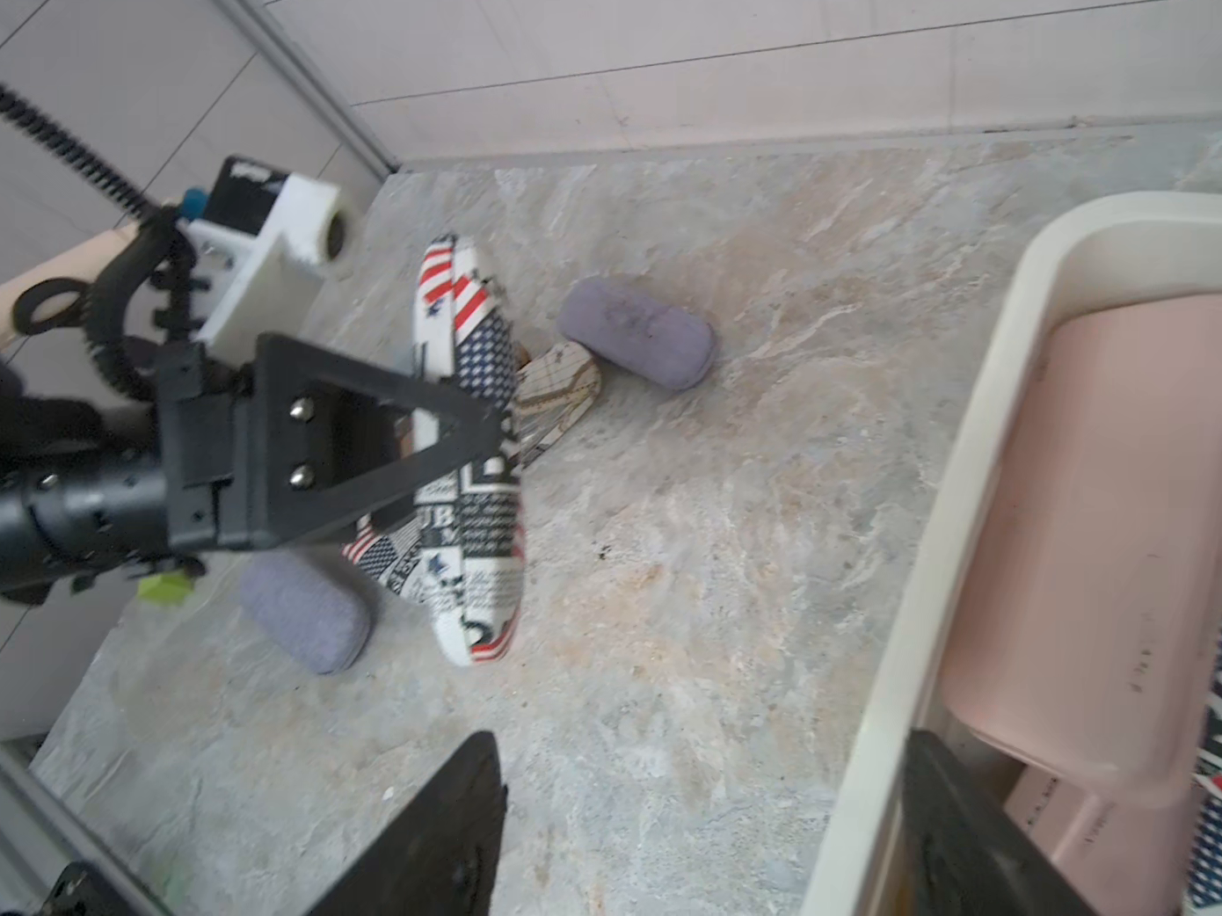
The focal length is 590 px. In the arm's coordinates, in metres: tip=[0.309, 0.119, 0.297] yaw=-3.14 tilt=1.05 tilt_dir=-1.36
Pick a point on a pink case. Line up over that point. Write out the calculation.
Pink case: pixel (1090, 602)
Going straight down, the gripper lands at: (867, 794)
Offset right in the picture: about 0.091 m
Offset up in the picture: about 0.047 m
Picture right, in the arm's axes = (cos(yaw), sin(yaw)) = (cos(-3.14), sin(-3.14)) = (-1.000, -0.002)
Picture up, in the arm's axes = (-sin(yaw), cos(yaw)) = (0.002, -1.000)
Move = offset right * picture right + offset up * picture up = 0.091 * (-1.000, -0.002) + 0.047 * (0.002, -1.000) = (-0.091, -0.047) m
New position = tip + move = (0.309, 0.119) + (-0.091, -0.047) = (0.218, 0.072) m
Distance to move = sqrt((-0.091)^2 + (-0.047)^2) = 0.102 m
Lined up before the move (within 0.02 m)? 0.102 >= 0.02, so no
